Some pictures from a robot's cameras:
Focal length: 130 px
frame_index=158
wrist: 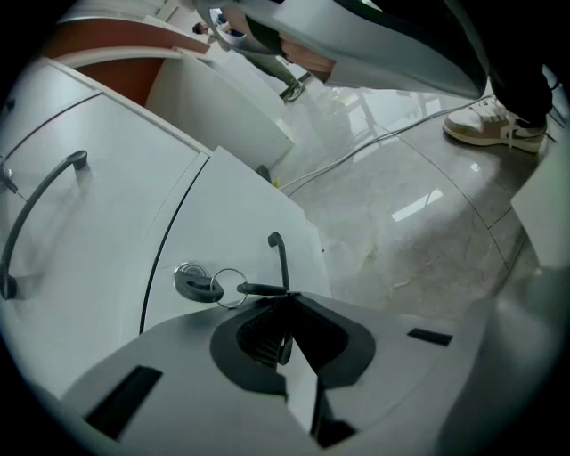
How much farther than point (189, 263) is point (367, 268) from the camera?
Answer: The extra depth of point (367, 268) over point (189, 263) is 84 mm.
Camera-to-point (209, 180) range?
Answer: Point (209, 180) is at a depth of 137 mm.
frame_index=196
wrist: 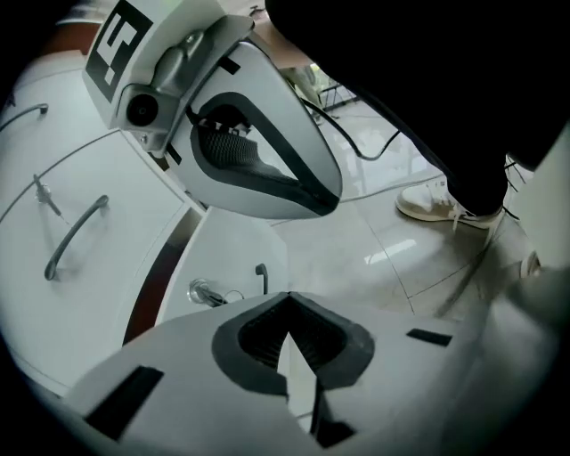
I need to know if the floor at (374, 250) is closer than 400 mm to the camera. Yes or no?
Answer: Yes.
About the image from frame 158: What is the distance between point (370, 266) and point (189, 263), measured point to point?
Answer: distance from point (370, 266) to point (189, 263) is roughly 237 mm
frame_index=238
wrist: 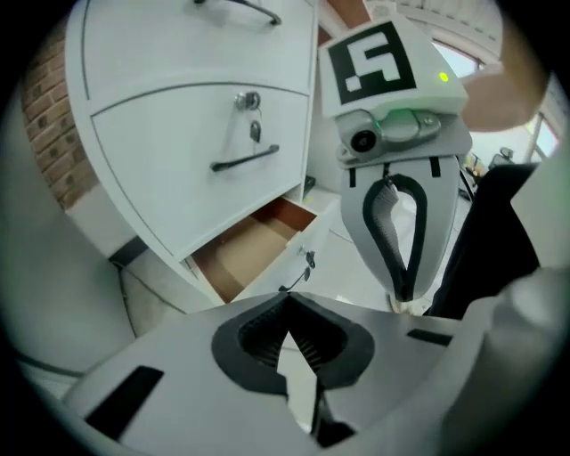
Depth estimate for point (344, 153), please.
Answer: In camera coordinates, point (344, 153) has a depth of 96 mm.
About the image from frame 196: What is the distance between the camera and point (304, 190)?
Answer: From the lens, point (304, 190) is about 75 mm away.
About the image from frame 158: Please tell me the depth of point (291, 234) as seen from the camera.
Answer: In camera coordinates, point (291, 234) has a depth of 213 mm.
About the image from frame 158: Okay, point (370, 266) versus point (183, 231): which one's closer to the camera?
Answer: Checking point (370, 266) against point (183, 231), the one with less depth is point (183, 231).
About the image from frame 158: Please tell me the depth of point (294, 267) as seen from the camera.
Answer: The distance from the camera to point (294, 267) is 183 mm.
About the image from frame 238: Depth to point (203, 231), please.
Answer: From where the picture was taken, point (203, 231) is about 167 mm away.
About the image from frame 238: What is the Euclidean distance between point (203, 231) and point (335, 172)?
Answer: Between point (203, 231) and point (335, 172), the distance is 758 mm.
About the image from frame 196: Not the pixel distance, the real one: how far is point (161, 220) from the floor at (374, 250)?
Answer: The direct distance between point (161, 220) and the floor at (374, 250) works out to 403 mm.
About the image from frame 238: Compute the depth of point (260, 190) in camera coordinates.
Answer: The distance from the camera to point (260, 190) comes out to 226 mm.
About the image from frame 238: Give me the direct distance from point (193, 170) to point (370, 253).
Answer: distance from point (193, 170) to point (370, 253) is roughly 183 mm
